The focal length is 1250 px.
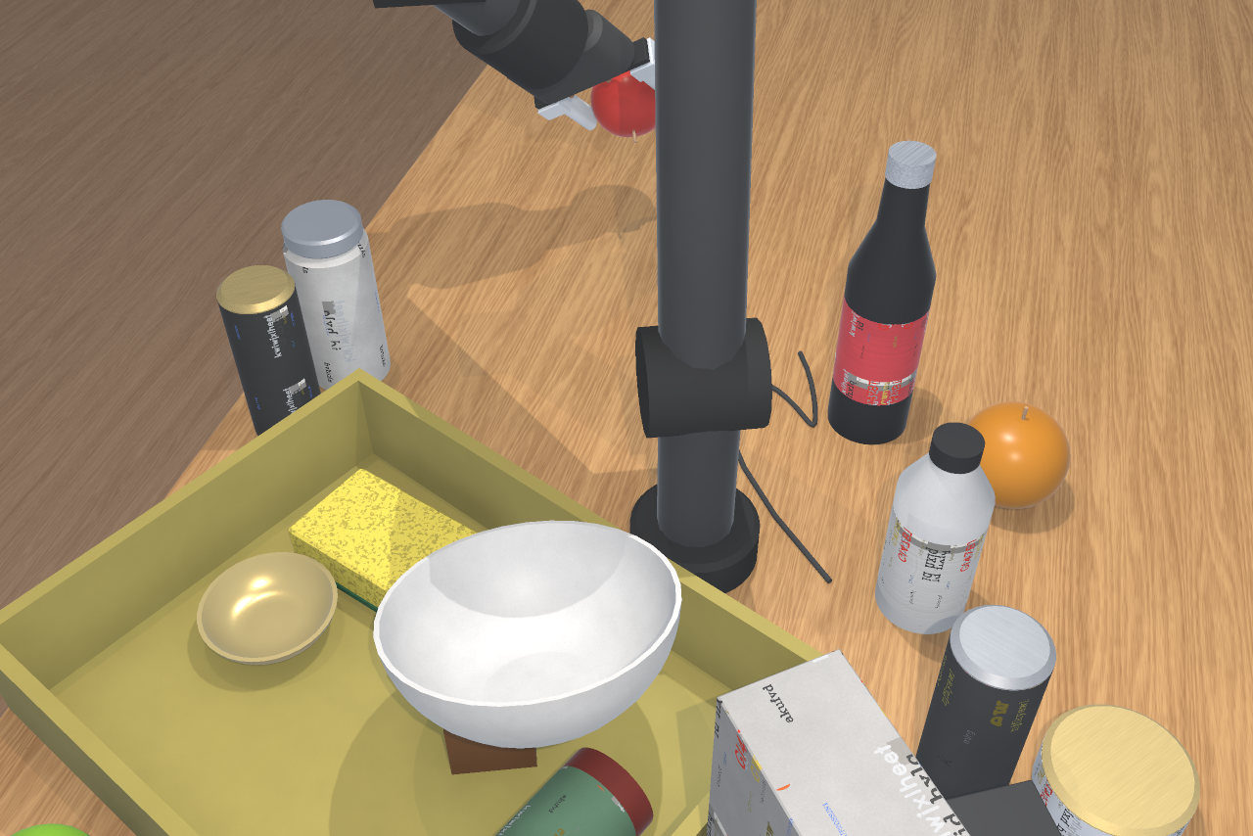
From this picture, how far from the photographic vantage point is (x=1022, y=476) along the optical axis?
32.97 inches

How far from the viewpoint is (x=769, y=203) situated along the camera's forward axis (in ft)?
3.82

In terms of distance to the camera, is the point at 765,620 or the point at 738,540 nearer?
the point at 765,620

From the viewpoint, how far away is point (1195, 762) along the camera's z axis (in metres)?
0.74

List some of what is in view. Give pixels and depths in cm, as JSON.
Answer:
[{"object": "bowl", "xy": [267, 608], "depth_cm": 81.4}, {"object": "can", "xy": [1115, 774], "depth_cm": 69.1}]

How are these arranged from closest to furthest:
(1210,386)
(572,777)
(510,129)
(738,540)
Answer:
1. (572,777)
2. (738,540)
3. (1210,386)
4. (510,129)

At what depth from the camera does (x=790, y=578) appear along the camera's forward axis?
33.03 inches

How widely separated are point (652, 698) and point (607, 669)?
7.0 cm

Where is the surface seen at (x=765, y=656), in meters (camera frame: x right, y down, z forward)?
(0.081, 0.138, 0.725)

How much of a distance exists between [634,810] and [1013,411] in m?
0.39

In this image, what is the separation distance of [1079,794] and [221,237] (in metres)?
2.03

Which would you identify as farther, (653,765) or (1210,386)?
(1210,386)

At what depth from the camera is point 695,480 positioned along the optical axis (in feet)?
2.53

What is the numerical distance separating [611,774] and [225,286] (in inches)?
17.00

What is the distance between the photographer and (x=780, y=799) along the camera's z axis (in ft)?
1.58

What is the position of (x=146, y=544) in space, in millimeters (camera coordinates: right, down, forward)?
(-302, 80, 785)

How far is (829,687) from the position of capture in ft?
1.71

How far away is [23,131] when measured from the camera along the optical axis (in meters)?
2.64
